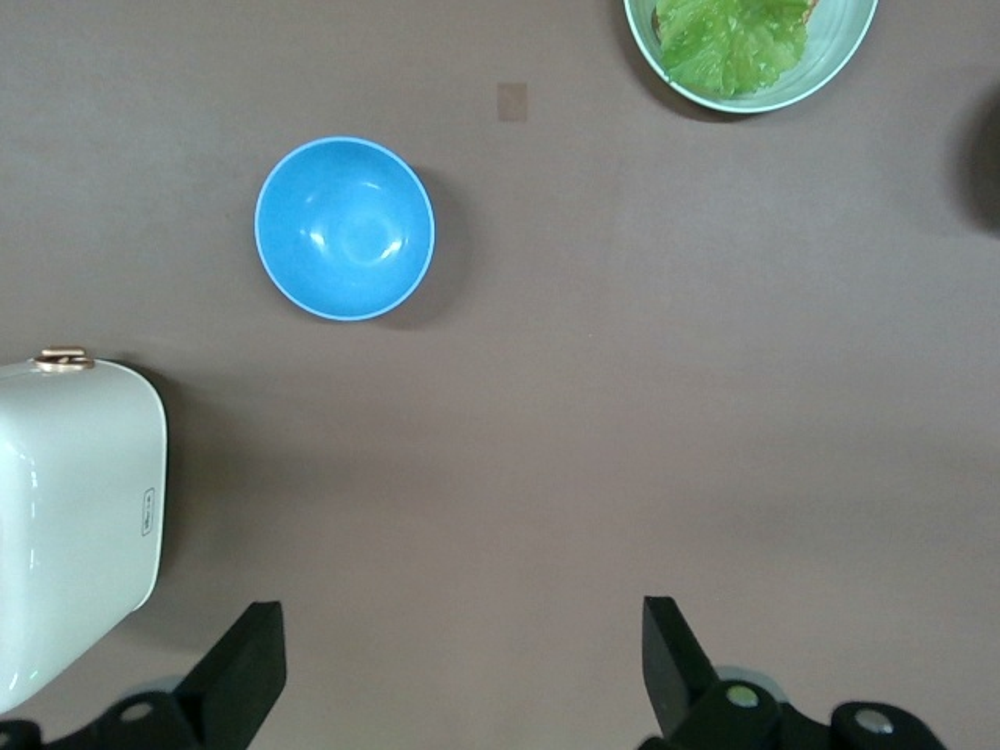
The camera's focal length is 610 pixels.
Question: width check, the blue bowl at (346, 214) vs 80 millimeters: is it wider
Return JSON.
Answer: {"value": true}

Question: Give me the depth of the blue bowl at (346, 214). In millimeters, please. Roughly is fine. Return JSON.
Answer: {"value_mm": 495}

Question: depth from camera for the pale mint-green bowl at (838, 24)
In millimeters, please. Roughly is fine. Return JSON.
Answer: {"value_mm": 470}

Question: dist the pale mint-green bowl at (838, 24) to the blue bowl at (346, 214)? In millimeters, please. Roughly is fine. Return JSON.
Answer: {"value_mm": 418}

